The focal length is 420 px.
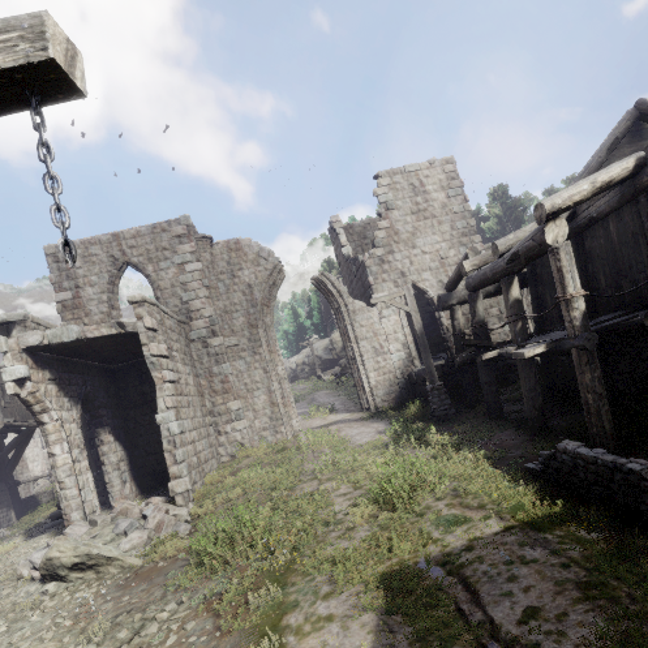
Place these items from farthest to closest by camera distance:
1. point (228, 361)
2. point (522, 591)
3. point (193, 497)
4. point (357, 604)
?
1. point (228, 361)
2. point (193, 497)
3. point (357, 604)
4. point (522, 591)

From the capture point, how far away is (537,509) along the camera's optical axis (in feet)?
19.6

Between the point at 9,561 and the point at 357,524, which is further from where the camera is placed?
the point at 9,561

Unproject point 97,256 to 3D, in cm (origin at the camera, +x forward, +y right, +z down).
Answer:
(1872, -950, -277)

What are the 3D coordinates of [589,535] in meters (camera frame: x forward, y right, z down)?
(4.75, 3.31, 2.62)

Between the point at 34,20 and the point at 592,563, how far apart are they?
6.34m

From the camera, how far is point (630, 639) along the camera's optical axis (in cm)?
331

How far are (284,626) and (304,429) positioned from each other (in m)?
13.4

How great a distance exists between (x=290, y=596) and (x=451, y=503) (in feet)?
10.4

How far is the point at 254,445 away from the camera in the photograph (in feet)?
58.3

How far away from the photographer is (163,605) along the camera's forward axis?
6.79m

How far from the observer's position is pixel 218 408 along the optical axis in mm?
17750

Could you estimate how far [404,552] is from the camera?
590 cm

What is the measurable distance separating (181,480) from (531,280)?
39.8ft

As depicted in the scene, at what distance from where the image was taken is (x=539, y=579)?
4.46 meters

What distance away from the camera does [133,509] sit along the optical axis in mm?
11353

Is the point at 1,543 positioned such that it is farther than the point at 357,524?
Yes

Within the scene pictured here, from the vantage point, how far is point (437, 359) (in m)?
22.3

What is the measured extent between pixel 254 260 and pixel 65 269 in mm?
7726

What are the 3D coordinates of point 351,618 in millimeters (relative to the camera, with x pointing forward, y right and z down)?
(4789, 337, 3596)

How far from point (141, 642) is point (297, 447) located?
9.52 meters

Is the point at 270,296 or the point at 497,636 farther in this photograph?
the point at 270,296

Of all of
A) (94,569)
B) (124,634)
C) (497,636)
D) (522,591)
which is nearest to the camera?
(497,636)
